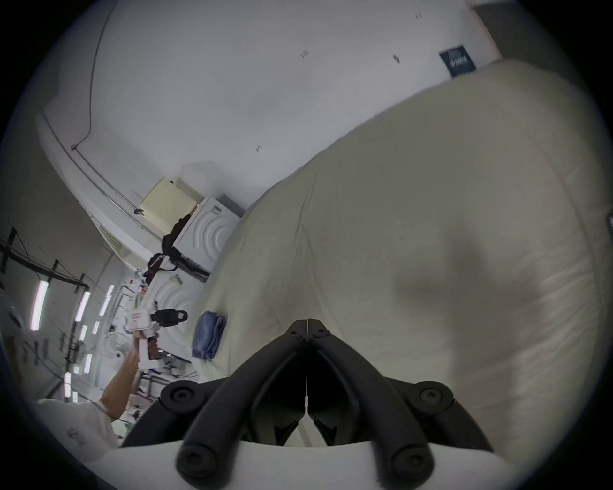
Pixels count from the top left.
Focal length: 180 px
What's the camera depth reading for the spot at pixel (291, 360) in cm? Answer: 7.4 cm
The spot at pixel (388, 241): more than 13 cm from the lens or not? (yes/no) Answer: yes
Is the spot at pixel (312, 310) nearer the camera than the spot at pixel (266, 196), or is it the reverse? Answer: the spot at pixel (312, 310)
